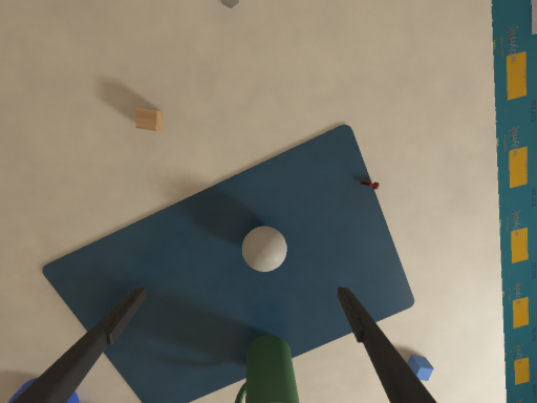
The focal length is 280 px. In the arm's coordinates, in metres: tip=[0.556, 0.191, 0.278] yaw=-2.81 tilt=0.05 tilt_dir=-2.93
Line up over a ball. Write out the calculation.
Ball: pixel (264, 249)
Spot straight below the gripper: (248, 185)
Gap right in the picture ≈ 0.019 m
Gap up in the picture ≈ -0.064 m
Picture right, in the arm's axes = (cos(yaw), sin(yaw)) = (cos(-2.81), sin(-2.81)) = (-0.946, -0.326)
Picture up, in the arm's axes = (-sin(yaw), cos(yaw)) = (0.326, -0.946)
Move = gap right × picture right + gap up × picture up = 0.019 × (-0.946, -0.326) + (-0.064) × (0.326, -0.946) = (-0.039, 0.054) m
Target = tip + move = (0.556, 0.191) + (-0.039, 0.054) = (0.517, 0.245) m
Distance to move = √((-0.039)² + 0.054²) = 0.067 m
Lined up already (within 0.02 m)? 0.067 ≥ 0.02, so no
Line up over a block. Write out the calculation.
Block: pixel (149, 120)
Spot straight below the gripper: (248, 185)
Gap right in the picture ≈ -0.110 m
Gap up in the picture ≈ 0.080 m
Picture right, in the arm's axes = (cos(yaw), sin(yaw)) = (cos(-2.81), sin(-2.81)) = (-0.946, -0.326)
Picture up, in the arm's axes = (-sin(yaw), cos(yaw)) = (0.326, -0.946)
Move = gap right × picture right + gap up × picture up = -0.110 × (-0.946, -0.326) + 0.080 × (0.326, -0.946) = (0.130, -0.040) m
Target = tip + move = (0.556, 0.191) + (0.130, -0.040) = (0.686, 0.151) m
Distance to move = √(0.130² + (-0.040)²) = 0.136 m
Lined up already (within 0.02 m)? 0.136 ≥ 0.02, so no
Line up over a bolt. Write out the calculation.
Bolt: pixel (370, 184)
Spot straight below the gripper: (248, 185)
Gap right in the picture ≈ 0.160 m
Gap up in the picture ≈ 0.003 m
Picture right, in the arm's axes = (cos(yaw), sin(yaw)) = (cos(-2.81), sin(-2.81)) = (-0.946, -0.326)
Picture up, in the arm's axes = (-sin(yaw), cos(yaw)) = (0.326, -0.946)
Move = gap right × picture right + gap up × picture up = 0.160 × (-0.946, -0.326) + 0.003 × (0.326, -0.946) = (-0.150, -0.055) m
Target = tip + move = (0.556, 0.191) + (-0.150, -0.055) = (0.406, 0.136) m
Distance to move = √((-0.150)² + (-0.055)²) = 0.160 m
Lined up already (within 0.02 m)? 0.160 ≥ 0.02, so no
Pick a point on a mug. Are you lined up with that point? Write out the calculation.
Mug: pixel (269, 373)
Spot straight below the gripper: (248, 185)
Gap right in the picture ≈ 0.024 m
Gap up in the picture ≈ -0.228 m
Picture right, in the arm's axes = (cos(yaw), sin(yaw)) = (cos(-2.81), sin(-2.81)) = (-0.946, -0.326)
Picture up, in the arm's axes = (-sin(yaw), cos(yaw)) = (0.326, -0.946)
Move = gap right × picture right + gap up × picture up = 0.024 × (-0.946, -0.326) + (-0.228) × (0.326, -0.946) = (-0.097, 0.208) m
Target = tip + move = (0.556, 0.191) + (-0.097, 0.208) = (0.459, 0.399) m
Distance to move = √((-0.097)² + 0.208²) = 0.230 m
Lined up (within 0.02 m)? 0.230 ≥ 0.02, so no
